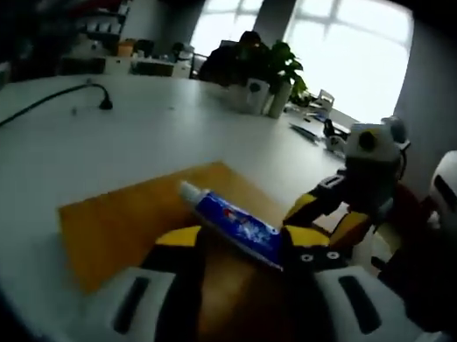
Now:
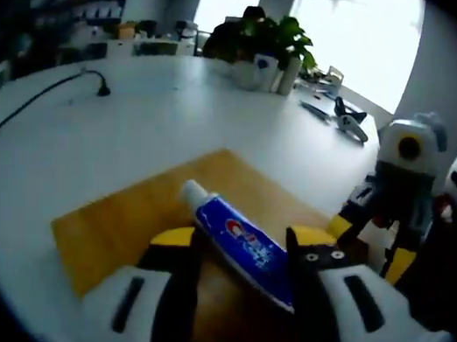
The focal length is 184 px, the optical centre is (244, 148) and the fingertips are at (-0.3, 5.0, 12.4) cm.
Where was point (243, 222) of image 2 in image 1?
[237, 211]
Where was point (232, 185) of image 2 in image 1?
[227, 190]
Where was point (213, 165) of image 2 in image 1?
[208, 173]
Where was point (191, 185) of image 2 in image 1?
[188, 185]
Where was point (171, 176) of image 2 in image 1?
[171, 179]
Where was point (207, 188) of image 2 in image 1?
[201, 186]
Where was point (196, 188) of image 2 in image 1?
[193, 187]
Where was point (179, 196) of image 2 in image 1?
[179, 195]
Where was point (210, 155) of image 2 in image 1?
[206, 164]
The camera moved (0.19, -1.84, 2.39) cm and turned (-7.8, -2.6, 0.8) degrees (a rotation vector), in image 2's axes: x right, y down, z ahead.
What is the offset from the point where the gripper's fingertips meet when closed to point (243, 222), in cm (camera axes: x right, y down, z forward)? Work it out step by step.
In image 1: (237, 211)
Lens distortion: small
With the camera's turn undone = (237, 211) rotated by (7.8, 2.6, -0.8) degrees = (246, 184)
Disparity in y = 184 − 222 = -38 px
Pixels from centre = 184 − 148 = 36 px
Depth = (focal length × move down − pixels from centre × move ahead) / disparity = (184 × (-1.84) − 36 × 2.39) / (-38) = (-338.56 − 86.04) / (-38) = -424.6 / (-38) = 11.2 cm
Right of the camera ≈ -0.1 cm
Down from the camera ≈ 4.7 cm
From the fingertips = (right, down, depth) − fingertips = (-0.1, 4.7, 11.2) − (-0.3, 5.0, 12.4) = (0.2, -0.3, -1.2) cm
Would the fingertips close on that exact spot? yes
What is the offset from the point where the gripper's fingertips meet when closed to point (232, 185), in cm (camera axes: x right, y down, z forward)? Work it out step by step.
In image 1: (227, 190)
Lens distortion: small
With the camera's turn undone = (227, 190) rotated by (7.8, 2.6, -0.8) degrees = (236, 164)
Disparity in y = 164 − 185 = -21 px
Pixels from centre = 164 − 148 = 16 px
Depth = (focal length × move down − pixels from centre × move ahead) / disparity = (184 × (-1.84) − 16 × 2.39) / (-21) = (-338.56 − 38.24) / (-21) = -376.8 / (-21) = 17.9 cm
Right of the camera = (x − centre x) × depth / focal length = (232 − 244) × 17.9 / 184 = -1.2 cm
Down from the camera = (y − centre y) × depth / focal length = (185 − 148) × 17.9 / 184 = 3.6 cm
From the fingertips = (right, down, depth) − fingertips = (-1.2, 3.6, 17.9) − (-0.3, 5.0, 12.4) = (-0.9, -1.4, 5.5) cm
Would the fingertips close on that exact spot? no
